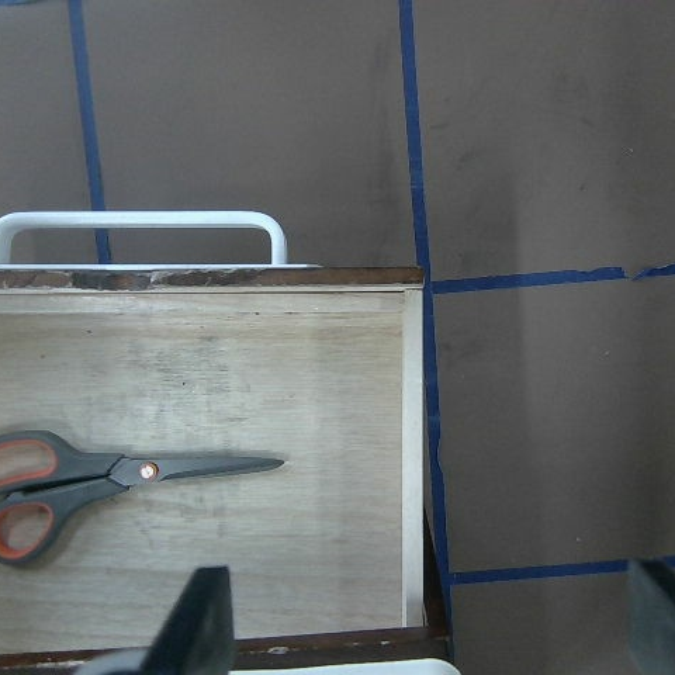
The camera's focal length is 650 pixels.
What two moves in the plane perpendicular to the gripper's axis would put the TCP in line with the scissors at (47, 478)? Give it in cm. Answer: left by 21.0 centimeters / down by 4.7 centimeters
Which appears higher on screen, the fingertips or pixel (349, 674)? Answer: the fingertips
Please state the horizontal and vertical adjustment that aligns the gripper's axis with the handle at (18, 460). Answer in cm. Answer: left by 22.9 centimeters / down by 3.7 centimeters
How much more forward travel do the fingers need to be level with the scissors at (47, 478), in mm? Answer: 225 millimeters
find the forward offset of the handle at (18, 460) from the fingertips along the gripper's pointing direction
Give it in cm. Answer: 23.0 centimeters
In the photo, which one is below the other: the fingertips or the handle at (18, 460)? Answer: the fingertips
